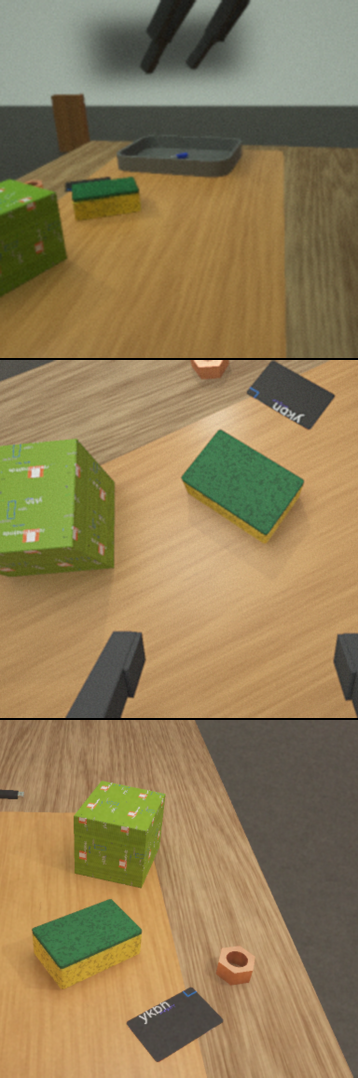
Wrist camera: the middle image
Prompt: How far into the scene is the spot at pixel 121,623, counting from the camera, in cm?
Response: 36.5 cm.

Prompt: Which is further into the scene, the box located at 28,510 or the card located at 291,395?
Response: The card.

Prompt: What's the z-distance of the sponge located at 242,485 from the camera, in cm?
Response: 33.9 cm.

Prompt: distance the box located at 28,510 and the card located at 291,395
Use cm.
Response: 29.2 cm.

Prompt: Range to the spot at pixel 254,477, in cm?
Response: 33.9 cm.

